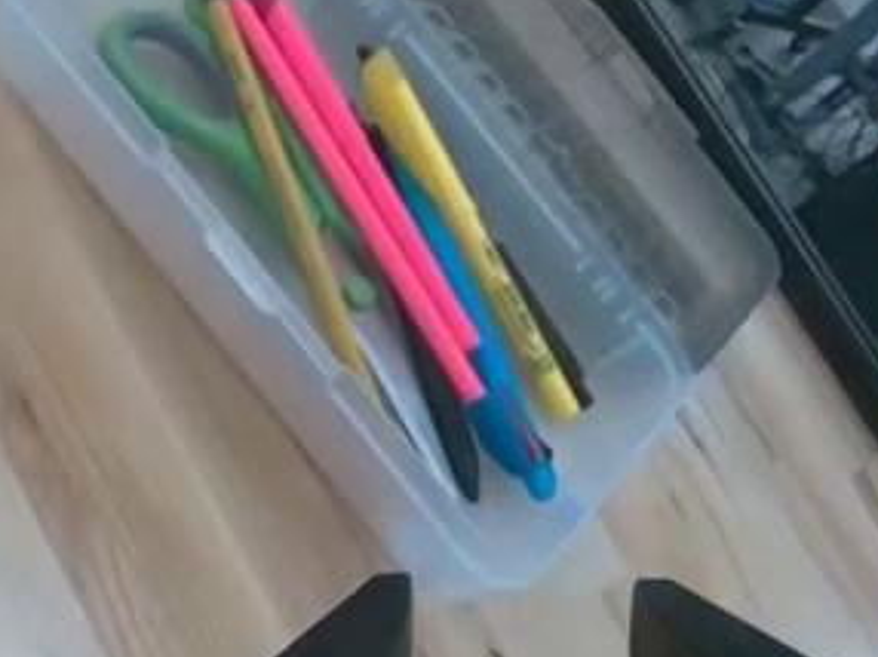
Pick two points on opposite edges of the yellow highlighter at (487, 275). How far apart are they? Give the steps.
Actual span ≈ 13.8 cm
Edges: (365, 49), (565, 419)
Span in pixels = √((565 − 365)² + (419 − 49)²) = 421 px
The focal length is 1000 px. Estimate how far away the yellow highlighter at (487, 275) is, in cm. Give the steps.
Depth = focal length × actual span ÷ span in pixels = 1000 × 13.8 ÷ 421 = 32.8 cm
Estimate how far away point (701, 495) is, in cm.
38.4
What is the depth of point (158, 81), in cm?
29.2
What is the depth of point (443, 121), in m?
0.338
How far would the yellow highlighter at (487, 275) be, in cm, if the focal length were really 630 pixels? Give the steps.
Depth = focal length × actual span ÷ span in pixels = 630 × 13.8 ÷ 421 = 20.7 cm
